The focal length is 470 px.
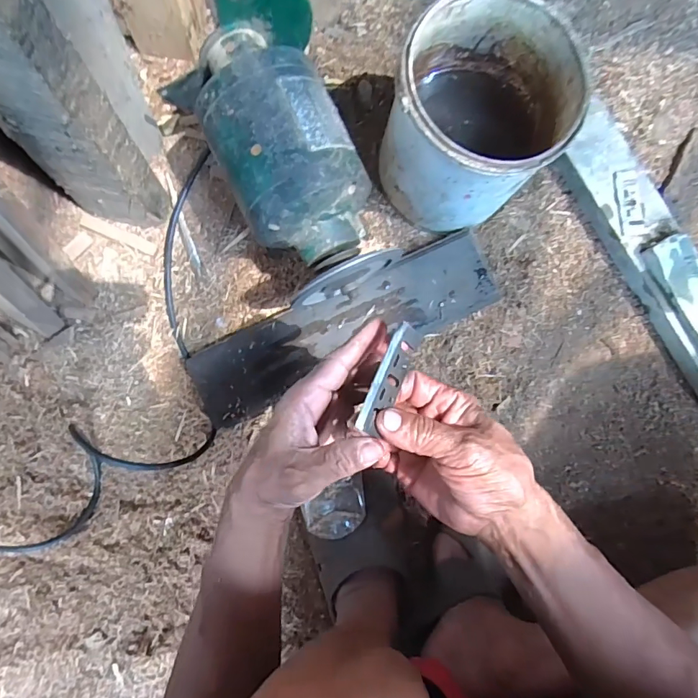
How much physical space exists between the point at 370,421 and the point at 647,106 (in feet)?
2.076

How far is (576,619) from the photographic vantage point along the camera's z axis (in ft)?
1.011

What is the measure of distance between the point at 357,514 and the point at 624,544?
0.346 metres

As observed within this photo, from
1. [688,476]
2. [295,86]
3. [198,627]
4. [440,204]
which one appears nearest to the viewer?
[198,627]

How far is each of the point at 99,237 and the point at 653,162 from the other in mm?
737

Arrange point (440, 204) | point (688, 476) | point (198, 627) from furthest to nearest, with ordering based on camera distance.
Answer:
point (688, 476) → point (440, 204) → point (198, 627)

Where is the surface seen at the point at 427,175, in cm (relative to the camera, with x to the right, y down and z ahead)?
(8.2, -18.1, 48.8)

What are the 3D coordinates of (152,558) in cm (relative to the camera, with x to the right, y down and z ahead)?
(-24.0, 25.8, 57.0)

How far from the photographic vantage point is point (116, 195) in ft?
1.726

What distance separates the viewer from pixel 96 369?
1.905ft

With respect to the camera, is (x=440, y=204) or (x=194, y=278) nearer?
(x=440, y=204)

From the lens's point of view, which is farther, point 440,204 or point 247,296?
point 247,296

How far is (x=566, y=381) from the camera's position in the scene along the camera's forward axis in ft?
1.965

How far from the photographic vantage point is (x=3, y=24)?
0.333m

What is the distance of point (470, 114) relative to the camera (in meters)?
0.549

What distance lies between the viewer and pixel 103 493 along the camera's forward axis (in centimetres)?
58.0

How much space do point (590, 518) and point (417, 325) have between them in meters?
0.330

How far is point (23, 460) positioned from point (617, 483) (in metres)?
0.742

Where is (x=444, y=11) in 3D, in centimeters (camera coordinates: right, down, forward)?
(9.1, -32.2, 44.9)

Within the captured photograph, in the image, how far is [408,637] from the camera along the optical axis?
0.506 metres

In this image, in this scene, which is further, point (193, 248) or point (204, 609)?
point (193, 248)

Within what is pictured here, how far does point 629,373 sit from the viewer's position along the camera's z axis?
597 millimetres

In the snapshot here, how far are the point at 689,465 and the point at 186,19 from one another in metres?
0.838
